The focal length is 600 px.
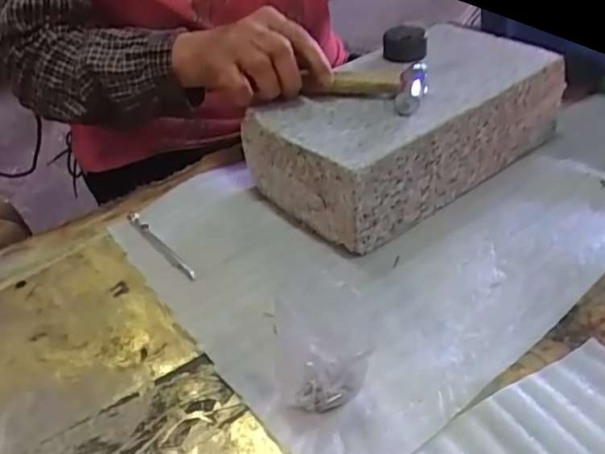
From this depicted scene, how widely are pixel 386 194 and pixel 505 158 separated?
0.479ft

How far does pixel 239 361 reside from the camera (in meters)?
0.377

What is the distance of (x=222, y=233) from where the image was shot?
47.5 centimetres

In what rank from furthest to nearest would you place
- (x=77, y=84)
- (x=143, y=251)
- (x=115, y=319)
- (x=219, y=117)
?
1. (x=219, y=117)
2. (x=77, y=84)
3. (x=143, y=251)
4. (x=115, y=319)

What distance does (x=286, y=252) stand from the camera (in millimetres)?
463

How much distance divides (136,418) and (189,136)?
1.358 feet

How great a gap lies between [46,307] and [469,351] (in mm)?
300

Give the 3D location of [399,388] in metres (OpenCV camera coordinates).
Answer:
(0.056, 0.094, 0.349)

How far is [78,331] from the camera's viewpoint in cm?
41.8

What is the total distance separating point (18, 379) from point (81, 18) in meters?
0.368

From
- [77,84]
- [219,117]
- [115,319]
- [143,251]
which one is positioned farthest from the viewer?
[219,117]

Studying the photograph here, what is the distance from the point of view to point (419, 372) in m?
0.356

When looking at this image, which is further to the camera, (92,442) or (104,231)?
(104,231)

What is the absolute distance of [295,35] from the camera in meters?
0.458

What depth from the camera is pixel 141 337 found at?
0.406 m

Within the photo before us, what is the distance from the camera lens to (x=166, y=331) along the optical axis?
1.334 ft

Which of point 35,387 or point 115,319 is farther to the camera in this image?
point 115,319

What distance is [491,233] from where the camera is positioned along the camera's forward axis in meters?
0.453

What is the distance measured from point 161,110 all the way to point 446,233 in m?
0.321

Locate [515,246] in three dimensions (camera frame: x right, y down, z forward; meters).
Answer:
(0.154, 0.014, 0.436)

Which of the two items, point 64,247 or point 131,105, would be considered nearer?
point 64,247

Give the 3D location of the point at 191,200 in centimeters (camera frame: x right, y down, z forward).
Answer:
(-9.5, -2.3, 51.1)

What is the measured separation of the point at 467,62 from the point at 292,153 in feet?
0.609
